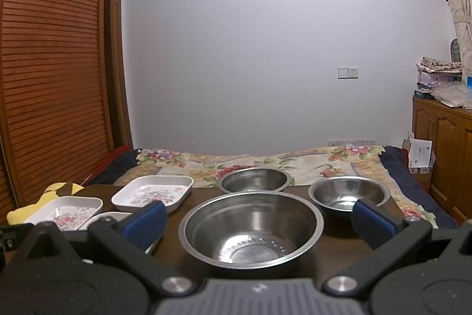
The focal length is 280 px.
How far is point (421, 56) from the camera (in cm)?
205.7
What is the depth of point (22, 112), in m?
0.781
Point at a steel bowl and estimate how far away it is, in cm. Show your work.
Pixel: (248, 179)
Edge pixels: (219, 181), (291, 178)
Size in pixels = sqrt((291 - 219)^2 + (181 - 178)^2) = 72 px
Physical size ≈ 13.0 cm
Distance = focal length * physical size / size in pixels = 280 * 13.0 / 72 = 50.6 cm
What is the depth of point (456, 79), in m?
1.783
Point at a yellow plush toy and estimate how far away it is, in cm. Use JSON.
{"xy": [66, 189], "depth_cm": 67.7}
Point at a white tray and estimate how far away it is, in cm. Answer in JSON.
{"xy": [68, 211], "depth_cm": 45.7}
